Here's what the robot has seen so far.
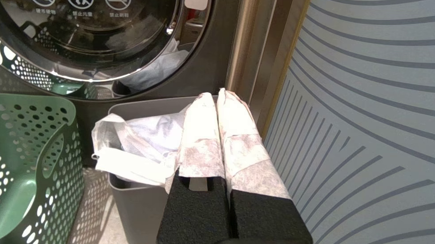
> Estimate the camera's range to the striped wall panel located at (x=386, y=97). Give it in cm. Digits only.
20.3
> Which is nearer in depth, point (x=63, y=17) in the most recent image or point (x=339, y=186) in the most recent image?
point (x=339, y=186) in the most recent image
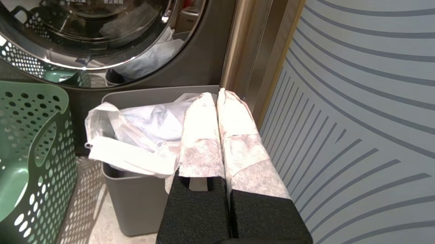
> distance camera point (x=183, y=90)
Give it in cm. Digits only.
75.5
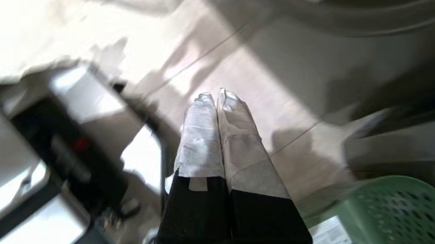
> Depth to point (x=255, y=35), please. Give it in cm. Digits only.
68.0
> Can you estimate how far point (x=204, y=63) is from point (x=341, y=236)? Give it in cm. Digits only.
56.9
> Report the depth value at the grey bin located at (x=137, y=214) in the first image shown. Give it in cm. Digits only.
61.0
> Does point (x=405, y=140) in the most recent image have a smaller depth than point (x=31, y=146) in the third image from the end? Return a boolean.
True
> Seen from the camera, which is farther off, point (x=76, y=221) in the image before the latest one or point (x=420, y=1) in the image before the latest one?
point (x=76, y=221) in the image before the latest one
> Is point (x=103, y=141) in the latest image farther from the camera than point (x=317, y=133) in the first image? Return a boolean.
True
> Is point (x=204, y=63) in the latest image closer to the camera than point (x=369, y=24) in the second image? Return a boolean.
False
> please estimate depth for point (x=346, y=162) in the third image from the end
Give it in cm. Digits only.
23.1
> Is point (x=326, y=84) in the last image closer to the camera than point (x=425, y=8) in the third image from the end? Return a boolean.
False
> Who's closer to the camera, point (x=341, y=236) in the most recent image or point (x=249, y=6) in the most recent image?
point (x=249, y=6) in the most recent image
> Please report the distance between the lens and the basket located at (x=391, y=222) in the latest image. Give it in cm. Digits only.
62.2
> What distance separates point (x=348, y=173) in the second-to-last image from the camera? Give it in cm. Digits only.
22.6
